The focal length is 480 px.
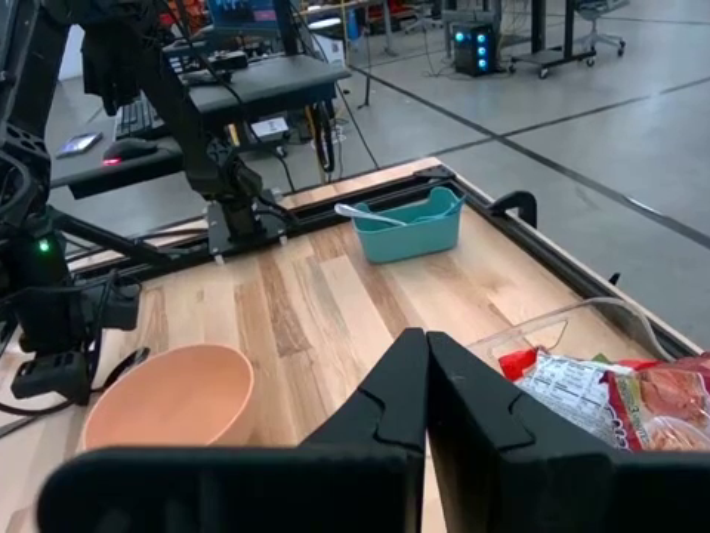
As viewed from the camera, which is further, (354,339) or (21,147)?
(354,339)

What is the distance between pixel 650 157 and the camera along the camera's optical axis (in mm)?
2762

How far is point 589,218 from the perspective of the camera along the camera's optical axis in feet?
7.642

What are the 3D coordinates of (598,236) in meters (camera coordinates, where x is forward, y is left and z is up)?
(2.196, -1.148, 0.143)

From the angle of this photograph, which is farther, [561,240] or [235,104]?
[561,240]

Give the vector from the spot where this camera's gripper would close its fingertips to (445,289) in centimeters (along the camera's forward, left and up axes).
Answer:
(51.2, -10.2, -1.1)

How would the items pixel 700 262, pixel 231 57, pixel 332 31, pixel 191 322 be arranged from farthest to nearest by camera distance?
pixel 332 31 → pixel 700 262 → pixel 231 57 → pixel 191 322

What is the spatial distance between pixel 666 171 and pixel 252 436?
9.553 ft

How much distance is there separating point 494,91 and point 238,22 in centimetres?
370.8

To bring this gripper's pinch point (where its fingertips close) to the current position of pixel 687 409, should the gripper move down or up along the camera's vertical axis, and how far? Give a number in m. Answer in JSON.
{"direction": "down", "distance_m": 0.063}

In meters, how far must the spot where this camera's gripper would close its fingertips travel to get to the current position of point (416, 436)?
0.048

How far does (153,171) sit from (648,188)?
2427mm

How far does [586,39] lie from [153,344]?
5699mm

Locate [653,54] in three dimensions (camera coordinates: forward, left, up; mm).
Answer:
(4556, -2949, 2102)

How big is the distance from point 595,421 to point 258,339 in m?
0.412

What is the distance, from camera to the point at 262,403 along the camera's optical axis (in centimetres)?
51.6

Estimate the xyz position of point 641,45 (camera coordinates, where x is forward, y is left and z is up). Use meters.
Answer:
(4.858, -3.014, 2.331)

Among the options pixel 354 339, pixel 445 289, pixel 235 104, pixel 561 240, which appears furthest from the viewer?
pixel 561 240

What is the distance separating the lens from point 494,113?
3867mm

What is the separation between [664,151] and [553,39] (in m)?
2.828

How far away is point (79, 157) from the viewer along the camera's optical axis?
1228 mm

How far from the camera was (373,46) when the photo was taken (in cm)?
634.6

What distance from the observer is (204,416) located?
49.2cm

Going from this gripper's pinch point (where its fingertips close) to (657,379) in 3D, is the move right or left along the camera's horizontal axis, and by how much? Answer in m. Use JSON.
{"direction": "right", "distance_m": 0.162}

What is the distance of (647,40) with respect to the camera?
16.173 ft

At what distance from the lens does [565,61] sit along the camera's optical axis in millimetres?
4662

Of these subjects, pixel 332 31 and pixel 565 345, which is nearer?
pixel 565 345
